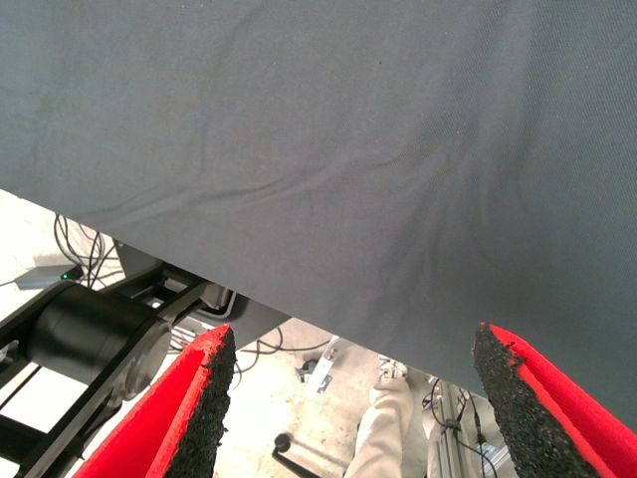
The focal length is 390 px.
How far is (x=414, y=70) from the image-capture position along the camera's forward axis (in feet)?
0.665

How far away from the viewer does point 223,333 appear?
9.2 cm

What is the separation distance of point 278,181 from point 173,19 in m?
0.108

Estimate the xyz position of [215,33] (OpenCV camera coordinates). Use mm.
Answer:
(-60, -120, 214)

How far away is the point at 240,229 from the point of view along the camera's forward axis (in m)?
0.258

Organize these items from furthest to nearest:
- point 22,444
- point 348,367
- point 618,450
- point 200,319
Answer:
point 348,367 > point 200,319 > point 22,444 > point 618,450

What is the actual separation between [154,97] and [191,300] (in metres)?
0.585

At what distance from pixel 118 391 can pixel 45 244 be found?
4.474ft

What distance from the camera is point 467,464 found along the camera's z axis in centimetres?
100.4

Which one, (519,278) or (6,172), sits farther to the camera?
(6,172)

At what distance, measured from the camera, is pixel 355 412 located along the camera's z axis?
1540mm

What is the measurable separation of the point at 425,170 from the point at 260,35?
0.119 metres

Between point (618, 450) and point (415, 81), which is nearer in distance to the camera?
point (618, 450)

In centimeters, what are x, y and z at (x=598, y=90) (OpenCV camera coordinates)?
(13.7, -7.7, 18.8)

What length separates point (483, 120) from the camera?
20.4 centimetres

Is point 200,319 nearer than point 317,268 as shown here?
No

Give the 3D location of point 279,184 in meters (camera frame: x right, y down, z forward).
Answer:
(-0.026, -0.039, 0.242)

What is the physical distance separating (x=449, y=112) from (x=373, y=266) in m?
0.101

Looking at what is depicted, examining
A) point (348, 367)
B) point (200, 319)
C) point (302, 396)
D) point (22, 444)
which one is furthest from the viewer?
point (302, 396)

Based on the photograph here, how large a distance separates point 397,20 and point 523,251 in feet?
0.480

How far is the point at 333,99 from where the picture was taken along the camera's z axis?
0.217m

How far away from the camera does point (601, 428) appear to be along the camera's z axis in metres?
0.064

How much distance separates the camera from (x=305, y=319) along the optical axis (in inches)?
10.78
